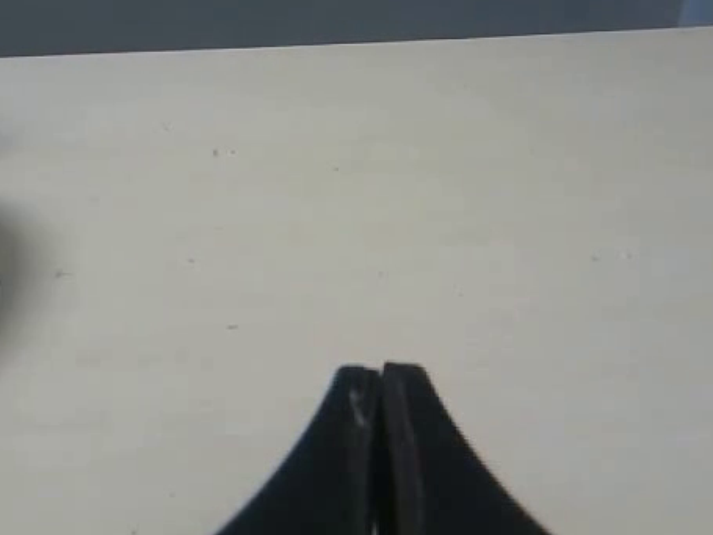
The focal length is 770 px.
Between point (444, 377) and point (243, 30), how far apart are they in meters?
0.520

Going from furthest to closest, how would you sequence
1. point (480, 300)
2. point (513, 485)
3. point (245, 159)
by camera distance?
point (245, 159), point (480, 300), point (513, 485)

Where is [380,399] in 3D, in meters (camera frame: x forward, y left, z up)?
(0.104, -0.003, -0.017)

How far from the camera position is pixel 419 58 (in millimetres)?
625

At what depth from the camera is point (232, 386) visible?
0.362m

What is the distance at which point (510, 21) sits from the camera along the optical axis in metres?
0.785

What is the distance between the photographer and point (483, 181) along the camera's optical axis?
1.591ft

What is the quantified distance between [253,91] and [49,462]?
33.8 cm

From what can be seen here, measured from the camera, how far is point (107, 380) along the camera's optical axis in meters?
0.369

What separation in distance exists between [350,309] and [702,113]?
31.4cm

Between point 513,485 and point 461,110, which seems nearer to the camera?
point 513,485

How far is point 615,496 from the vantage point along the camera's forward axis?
0.311 meters

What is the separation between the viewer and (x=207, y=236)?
1.483 ft

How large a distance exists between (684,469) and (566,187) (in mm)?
205

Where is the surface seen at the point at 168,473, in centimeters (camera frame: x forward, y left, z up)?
(32.9, 7.7, -8.4)

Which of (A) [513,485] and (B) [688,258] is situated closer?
(A) [513,485]

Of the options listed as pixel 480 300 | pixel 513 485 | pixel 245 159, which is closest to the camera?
pixel 513 485

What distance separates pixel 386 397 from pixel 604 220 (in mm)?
374

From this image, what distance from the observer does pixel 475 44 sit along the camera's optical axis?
642 mm

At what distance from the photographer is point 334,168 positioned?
503 millimetres

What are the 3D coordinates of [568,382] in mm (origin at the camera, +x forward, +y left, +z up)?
(356, -97, -52)

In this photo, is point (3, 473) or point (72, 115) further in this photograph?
point (72, 115)

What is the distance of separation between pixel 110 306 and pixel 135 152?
0.155 meters
